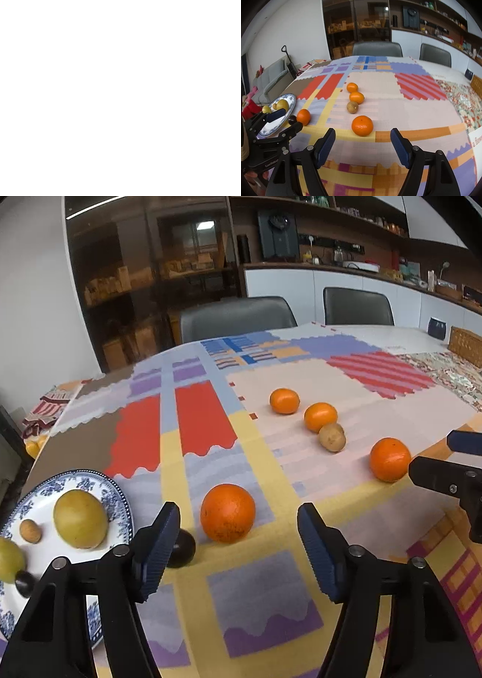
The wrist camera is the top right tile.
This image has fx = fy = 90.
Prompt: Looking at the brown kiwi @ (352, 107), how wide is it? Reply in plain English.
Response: The width across the brown kiwi @ (352, 107) works out to 2.8 centimeters.

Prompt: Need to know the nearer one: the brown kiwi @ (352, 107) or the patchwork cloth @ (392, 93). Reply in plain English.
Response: Out of the brown kiwi @ (352, 107) and the patchwork cloth @ (392, 93), closest to the camera is the brown kiwi.

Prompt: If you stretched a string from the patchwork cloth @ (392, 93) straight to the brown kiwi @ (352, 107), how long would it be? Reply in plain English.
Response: In the real scene, the patchwork cloth @ (392, 93) and the brown kiwi @ (352, 107) are separated by 12.8 centimeters, point to point.

